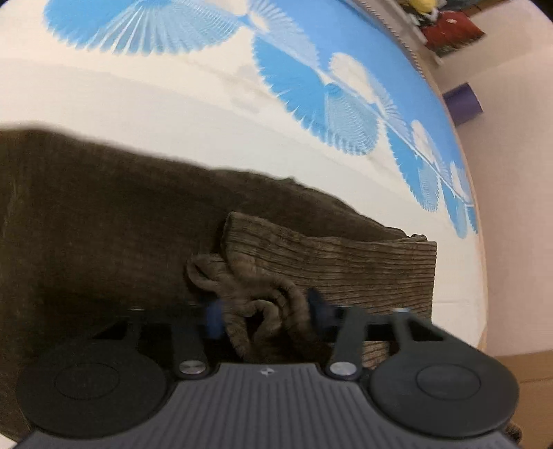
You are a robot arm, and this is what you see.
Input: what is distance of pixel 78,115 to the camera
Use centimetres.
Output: 14.8 centimetres
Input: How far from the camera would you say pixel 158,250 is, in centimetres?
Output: 15.1 centimetres
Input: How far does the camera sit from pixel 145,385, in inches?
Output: 1.9 inches
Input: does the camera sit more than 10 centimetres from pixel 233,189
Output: yes
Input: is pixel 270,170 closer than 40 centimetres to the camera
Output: yes
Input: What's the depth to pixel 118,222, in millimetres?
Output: 137 millimetres
